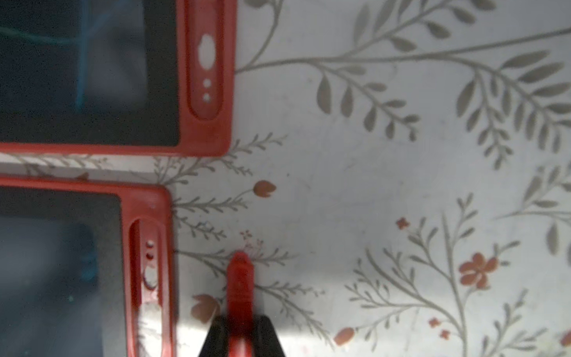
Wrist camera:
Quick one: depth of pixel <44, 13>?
2.5in
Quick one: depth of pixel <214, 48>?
2.9in
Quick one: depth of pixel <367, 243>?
3.7in
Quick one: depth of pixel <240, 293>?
3.5in
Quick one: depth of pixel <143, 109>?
2.8in
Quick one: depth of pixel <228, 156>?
3.2in
